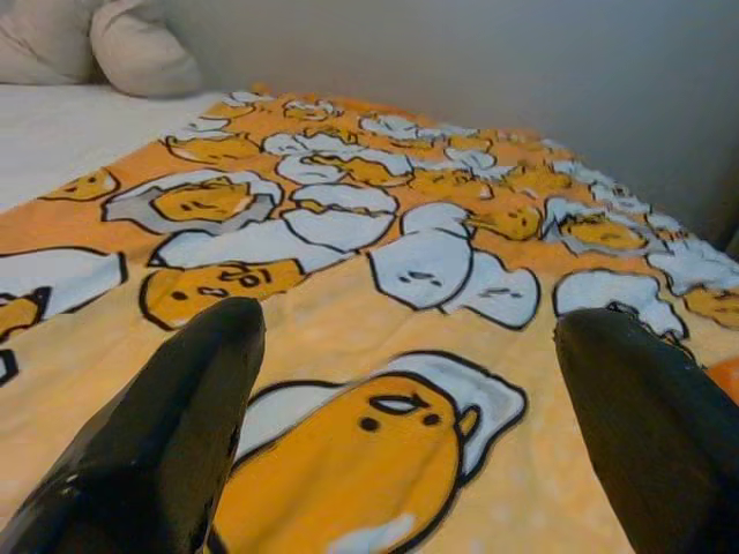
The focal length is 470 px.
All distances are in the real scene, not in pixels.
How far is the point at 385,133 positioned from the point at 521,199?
358 mm

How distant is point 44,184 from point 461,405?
0.545m

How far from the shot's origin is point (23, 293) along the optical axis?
1.158 feet

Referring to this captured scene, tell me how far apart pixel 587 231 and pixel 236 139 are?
1.850 ft

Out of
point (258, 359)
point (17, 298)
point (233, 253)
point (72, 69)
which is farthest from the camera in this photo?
point (72, 69)

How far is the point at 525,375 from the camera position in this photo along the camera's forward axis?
340mm

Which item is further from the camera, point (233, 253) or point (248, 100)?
point (248, 100)

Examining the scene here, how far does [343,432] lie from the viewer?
0.884 ft

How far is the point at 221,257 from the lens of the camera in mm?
443

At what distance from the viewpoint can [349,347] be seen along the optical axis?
0.342 m

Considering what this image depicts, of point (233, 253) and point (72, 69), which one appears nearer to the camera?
point (233, 253)

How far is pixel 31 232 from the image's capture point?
436 mm

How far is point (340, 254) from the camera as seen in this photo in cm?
47.7

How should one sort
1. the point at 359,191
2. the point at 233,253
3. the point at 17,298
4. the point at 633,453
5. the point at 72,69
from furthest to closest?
the point at 72,69, the point at 359,191, the point at 233,253, the point at 17,298, the point at 633,453

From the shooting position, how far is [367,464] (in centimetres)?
25.4

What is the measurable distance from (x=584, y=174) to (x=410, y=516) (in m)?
0.808

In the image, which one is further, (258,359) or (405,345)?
(405,345)

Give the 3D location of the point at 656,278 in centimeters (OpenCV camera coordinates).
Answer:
(30.9, 0.0, 51.3)

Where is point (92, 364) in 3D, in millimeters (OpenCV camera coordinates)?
(-178, 54, 298)

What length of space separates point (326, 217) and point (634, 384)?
500mm

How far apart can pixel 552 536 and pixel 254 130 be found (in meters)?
0.777

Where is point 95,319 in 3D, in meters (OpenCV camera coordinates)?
(-0.199, 0.029, 0.337)

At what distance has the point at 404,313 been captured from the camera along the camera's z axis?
0.390 meters
